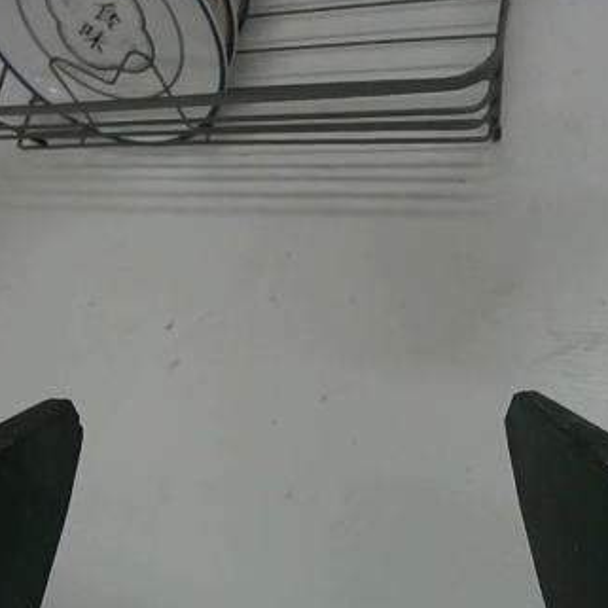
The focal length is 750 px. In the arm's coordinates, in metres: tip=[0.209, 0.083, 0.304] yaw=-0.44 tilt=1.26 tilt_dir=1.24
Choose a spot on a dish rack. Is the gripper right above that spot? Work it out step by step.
Dish rack: pixel (372, 42)
Going straight down, the gripper lands at: (497, 529)
Offset right in the image ~ -0.049 m
Offset up in the image ~ 0.321 m
Image right, in the arm's axes = (cos(yaw), sin(yaw)) = (cos(-0.44), sin(-0.44)) = (0.905, -0.426)
Image up, in the arm's axes = (-sin(yaw), cos(yaw)) = (0.426, 0.905)
Move = offset right * image right + offset up * image up = -0.049 * (0.905, -0.426) + 0.321 * (0.426, 0.905) = (0.092, 0.311) m
New position = tip + move = (0.209, 0.083) + (0.092, 0.311) = (0.301, 0.394) m
Distance to move = sqrt(0.092**2 + 0.311**2) = 0.324 m
Lined up (within 0.02 m)? 0.324 >= 0.02, so no
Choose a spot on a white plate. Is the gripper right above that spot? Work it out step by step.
White plate: pixel (80, 0)
Going straight down, the gripper lands at: (497, 529)
Offset right in the image ~ -0.209 m
Offset up in the image ~ 0.319 m
Image right, in the arm's axes = (cos(yaw), sin(yaw)) = (cos(-0.44), sin(-0.44)) = (0.905, -0.426)
Image up, in the arm's axes = (-sin(yaw), cos(yaw)) = (0.426, 0.905)
Move = offset right * image right + offset up * image up = -0.209 * (0.905, -0.426) + 0.319 * (0.426, 0.905) = (-0.053, 0.378) m
New position = tip + move = (0.209, 0.083) + (-0.053, 0.378) = (0.156, 0.461) m
Distance to move = sqrt((-0.053)**2 + 0.378**2) = 0.382 m
Lined up (within 0.02 m)? 0.382 >= 0.02, so no
